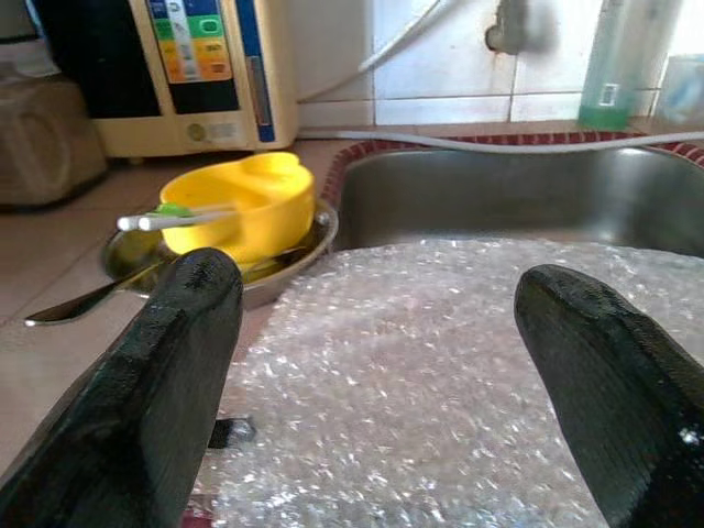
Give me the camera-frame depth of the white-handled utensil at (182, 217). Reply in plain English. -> The camera sees the white-handled utensil at (182, 217) at a depth of 25.0 cm.
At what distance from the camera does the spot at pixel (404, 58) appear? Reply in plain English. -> The distance from the camera to the spot at pixel (404, 58) comes out to 59.8 cm.
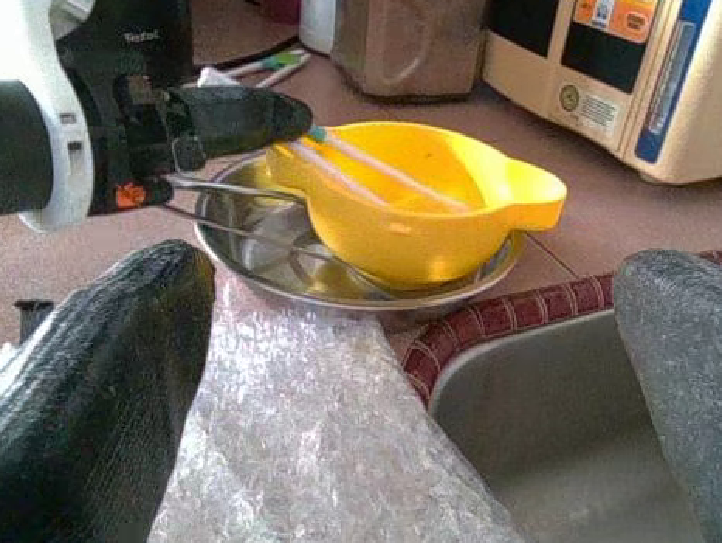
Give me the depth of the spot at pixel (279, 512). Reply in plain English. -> The camera sees the spot at pixel (279, 512) at a depth of 17.2 cm.
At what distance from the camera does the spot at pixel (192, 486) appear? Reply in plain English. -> The distance from the camera to the spot at pixel (192, 486) comes out to 18.1 cm.
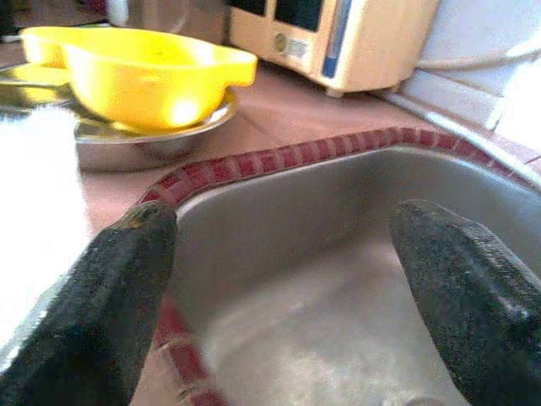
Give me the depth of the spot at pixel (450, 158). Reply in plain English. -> The camera sees the spot at pixel (450, 158) at a depth of 33.0 cm.
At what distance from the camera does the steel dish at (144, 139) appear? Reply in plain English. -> The distance from the camera to the steel dish at (144, 139) comes out to 19.0 cm.
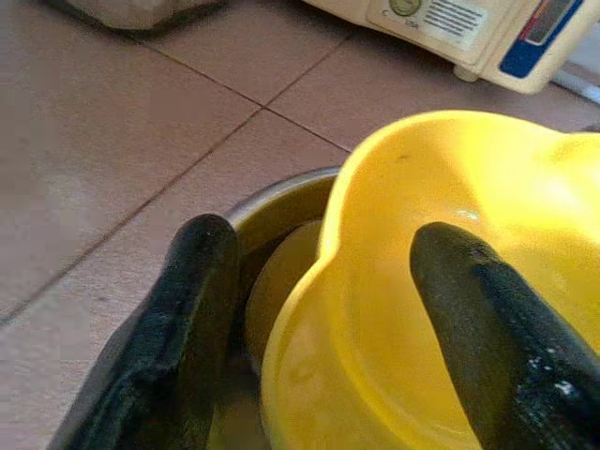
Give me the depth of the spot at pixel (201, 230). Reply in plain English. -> The camera sees the spot at pixel (201, 230) at a depth of 9.0 cm.
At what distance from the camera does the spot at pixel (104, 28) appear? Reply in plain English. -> The distance from the camera to the spot at pixel (104, 28) comes out to 22.5 cm.
